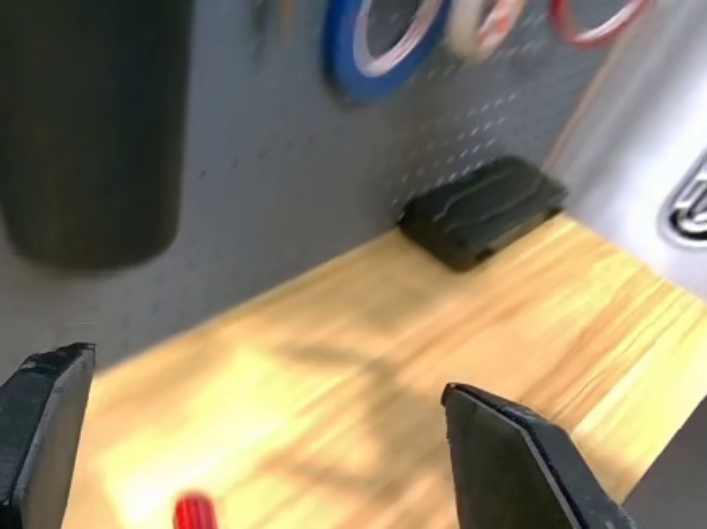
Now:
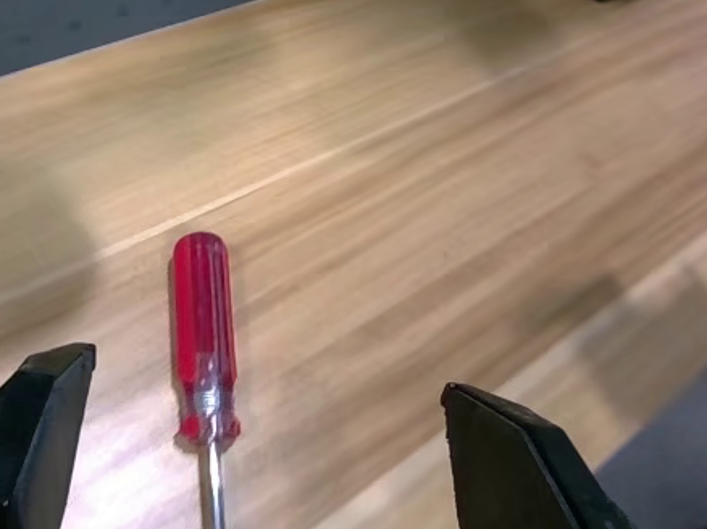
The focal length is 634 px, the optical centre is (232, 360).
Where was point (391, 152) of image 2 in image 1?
[324, 409]
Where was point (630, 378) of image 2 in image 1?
out of view
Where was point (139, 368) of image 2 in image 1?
out of view
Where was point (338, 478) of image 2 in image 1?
out of view
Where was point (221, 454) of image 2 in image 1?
out of view
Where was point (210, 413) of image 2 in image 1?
out of view
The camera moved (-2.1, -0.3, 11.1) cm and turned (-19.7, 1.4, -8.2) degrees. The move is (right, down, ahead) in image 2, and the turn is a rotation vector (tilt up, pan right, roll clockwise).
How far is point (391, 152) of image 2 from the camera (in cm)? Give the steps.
In image 1: (324, 409)
Lens distortion: small
Corrected for the turn = (324, 409) rotated by (19.7, -1.4, 8.2) degrees = (319, 200)
Parallax in x = 319 − 391 = -72 px
Pixels from centre = 319 − 232 = 87 px
Depth = (focal length × move right − pixels from centre × move ahead) ÷ parallax = (634 × (-2.1) − 87 × 11.1) ÷ (-72) = (-1331.4 − 965.7) ÷ (-72) = -2297.1 ÷ (-72) = 31.9 cm
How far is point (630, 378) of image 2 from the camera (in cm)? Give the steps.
In image 1: out of view, so can't triangulate
Depth by eye ≈ 28.5 cm
